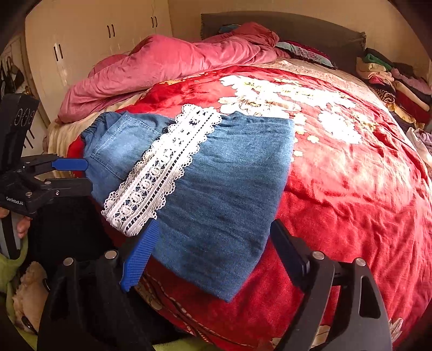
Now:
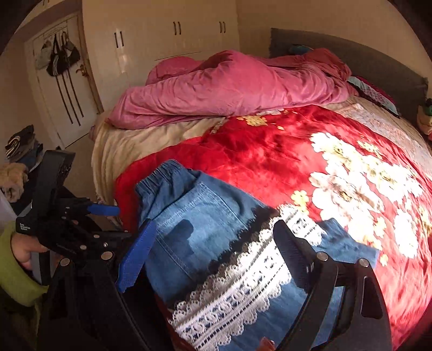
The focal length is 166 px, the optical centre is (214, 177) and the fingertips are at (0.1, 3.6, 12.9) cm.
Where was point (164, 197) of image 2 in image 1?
[101, 132]
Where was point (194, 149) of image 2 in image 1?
[126, 109]
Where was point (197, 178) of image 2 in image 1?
[123, 114]
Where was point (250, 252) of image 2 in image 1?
[160, 139]
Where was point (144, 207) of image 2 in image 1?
[87, 143]
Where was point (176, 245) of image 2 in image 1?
[109, 158]
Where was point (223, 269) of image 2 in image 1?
[143, 158]
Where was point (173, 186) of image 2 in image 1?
[107, 123]
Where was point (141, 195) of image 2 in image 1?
[84, 137]
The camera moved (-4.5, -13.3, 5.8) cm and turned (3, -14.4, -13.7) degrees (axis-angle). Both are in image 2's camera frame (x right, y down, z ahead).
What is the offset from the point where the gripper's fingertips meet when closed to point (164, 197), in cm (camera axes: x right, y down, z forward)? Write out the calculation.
In image 1: (101, 132)
Lens distortion: too large to triangulate
Depth ≈ 22.5 cm
Right of the camera ≈ -7.1 cm
Down from the camera ≈ 2.8 cm
Offset = (right, down, depth) − fingertips = (-7.1, 2.8, 22.5) − (0.1, 3.6, 12.9) = (-7.2, -0.8, 9.6) cm
Would the fingertips close on that exact spot? no
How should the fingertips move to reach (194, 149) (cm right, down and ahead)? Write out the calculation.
In image 1: (126, 109)
Lens distortion: too large to triangulate
Depth ≈ 35.3 cm
Right of the camera ≈ -4.3 cm
Down from the camera ≈ -6.2 cm
Offset = (right, down, depth) − fingertips = (-4.3, -6.2, 35.3) − (0.1, 3.6, 12.9) = (-4.4, -9.8, 22.4) cm
Would the fingertips close on that exact spot? no
